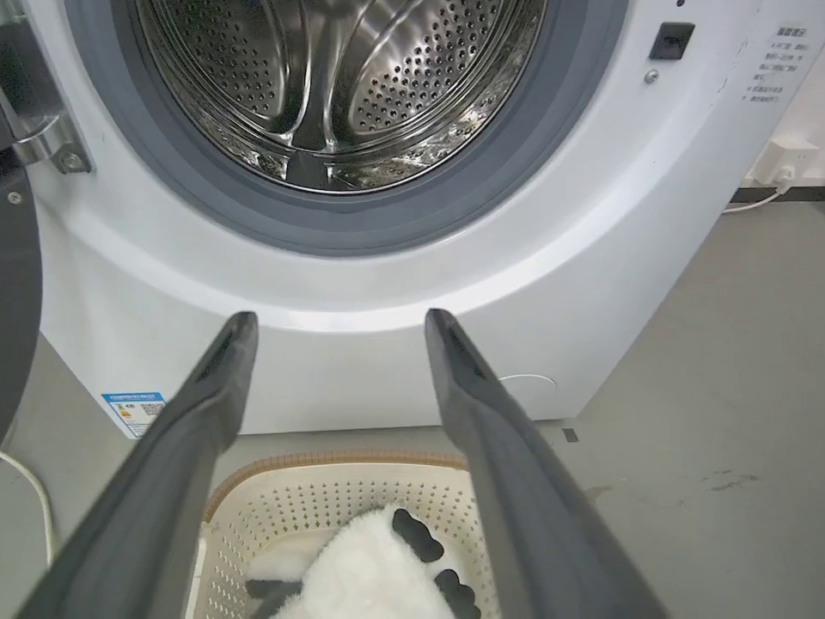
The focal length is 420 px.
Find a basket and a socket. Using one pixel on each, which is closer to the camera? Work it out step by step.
Basket: pixel (292, 495), depth ≈ 44.1 cm
Socket: pixel (789, 151), depth ≈ 84.6 cm
Compare the depths: 44.1 < 84.6
Closer to the camera: basket
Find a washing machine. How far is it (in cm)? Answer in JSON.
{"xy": [113, 170], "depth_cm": 31.0}
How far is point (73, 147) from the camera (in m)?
0.290
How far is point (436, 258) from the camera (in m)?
0.378
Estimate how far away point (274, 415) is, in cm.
52.3
